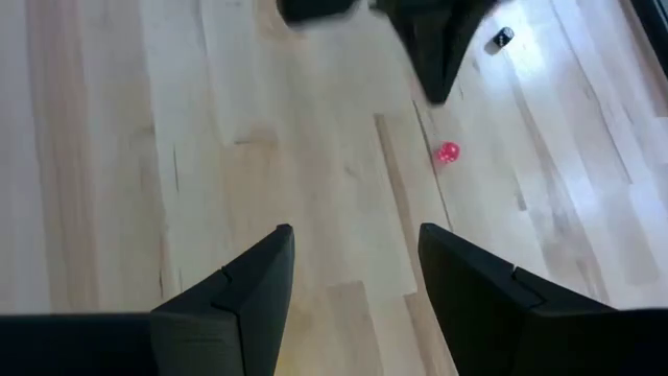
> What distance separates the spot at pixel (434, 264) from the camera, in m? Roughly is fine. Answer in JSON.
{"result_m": 0.09}
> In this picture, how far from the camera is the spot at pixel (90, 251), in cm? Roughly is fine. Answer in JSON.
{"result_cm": 22}
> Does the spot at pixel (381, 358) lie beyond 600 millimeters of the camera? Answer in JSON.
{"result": false}
